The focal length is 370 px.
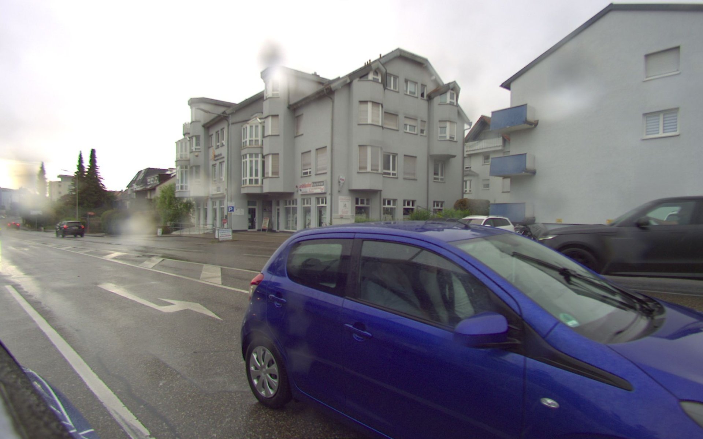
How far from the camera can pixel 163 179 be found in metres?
61.8

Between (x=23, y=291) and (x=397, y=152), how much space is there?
73.5 ft

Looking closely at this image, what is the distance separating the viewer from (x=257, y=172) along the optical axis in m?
28.5

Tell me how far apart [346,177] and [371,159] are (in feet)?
6.34

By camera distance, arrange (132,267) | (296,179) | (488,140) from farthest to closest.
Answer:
(488,140), (296,179), (132,267)

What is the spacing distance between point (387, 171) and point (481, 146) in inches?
749

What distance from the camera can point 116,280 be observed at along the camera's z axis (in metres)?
9.04

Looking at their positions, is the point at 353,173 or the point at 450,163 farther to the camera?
the point at 450,163

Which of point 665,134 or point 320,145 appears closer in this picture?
point 665,134

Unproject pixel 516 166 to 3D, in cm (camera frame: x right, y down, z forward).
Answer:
(947, -278, 2025)

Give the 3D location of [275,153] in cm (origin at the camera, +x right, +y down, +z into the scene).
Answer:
(-524, -463, 2696)

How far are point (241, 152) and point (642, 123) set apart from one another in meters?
25.4

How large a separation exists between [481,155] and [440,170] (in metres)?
13.8

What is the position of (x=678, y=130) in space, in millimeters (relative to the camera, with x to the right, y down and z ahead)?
(14428, -3710, 15844)

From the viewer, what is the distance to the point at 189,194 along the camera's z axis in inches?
1407

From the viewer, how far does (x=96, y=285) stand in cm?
835

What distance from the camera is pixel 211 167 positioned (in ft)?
111

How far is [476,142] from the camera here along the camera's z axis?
40898 mm

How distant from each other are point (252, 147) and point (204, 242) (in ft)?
27.1

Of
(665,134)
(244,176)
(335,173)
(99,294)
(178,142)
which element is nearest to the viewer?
(99,294)

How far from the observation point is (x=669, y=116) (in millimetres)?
16184

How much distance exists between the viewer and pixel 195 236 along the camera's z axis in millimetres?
30345

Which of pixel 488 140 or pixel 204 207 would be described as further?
pixel 488 140
